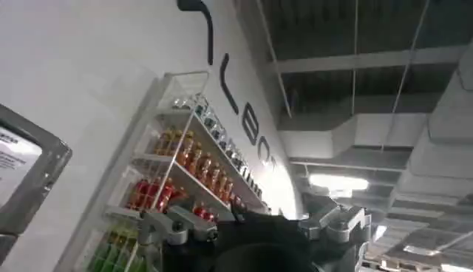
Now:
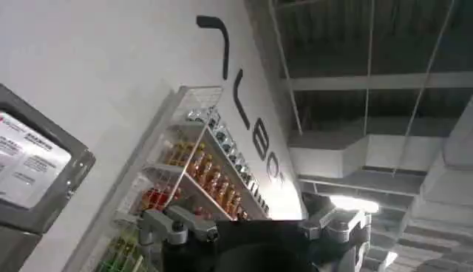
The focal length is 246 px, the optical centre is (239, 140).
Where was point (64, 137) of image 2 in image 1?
[32, 130]
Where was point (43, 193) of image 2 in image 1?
[15, 191]
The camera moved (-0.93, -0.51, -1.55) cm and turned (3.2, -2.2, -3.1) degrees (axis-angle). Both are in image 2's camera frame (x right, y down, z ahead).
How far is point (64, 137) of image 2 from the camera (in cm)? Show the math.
In image 1: (32, 130)
Lens distortion: small
Corrected for the turn = (32, 130) rotated by (-3.2, 2.2, 3.1) degrees = (48, 133)
Shift in x = 48 − 64 = -16 px
Pixels from centre = 48 − 239 = -191 px
Depth = (focal length × move right − pixels from centre × move ahead) / shift = (246 × (-0.93) − (-191) × (-1.55)) / (-16) = (-228.78 − 296.05) / (-16) = -524.83 / (-16) = 32.8 cm
